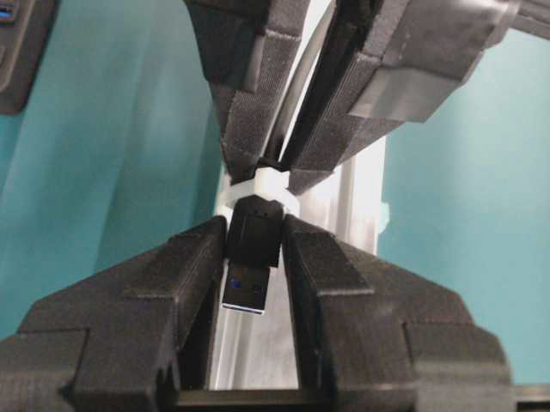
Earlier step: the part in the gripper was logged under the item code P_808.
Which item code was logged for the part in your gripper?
The logged item code was P_808.
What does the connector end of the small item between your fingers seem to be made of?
It seems to be made of metal, with a blue insert.
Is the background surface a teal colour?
Yes, the surface in the background is teal.
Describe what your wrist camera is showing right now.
Dark, jointed gripper fingers reach in from the top and bottom of the view and meet around a small black object with a blue-ended metal connector. Behind them is a teal surface with a pale, ridged strip running across it. Part of a dark device is visible in the top left corner.
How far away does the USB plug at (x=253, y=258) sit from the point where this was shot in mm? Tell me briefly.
About 159 mm from the camera.
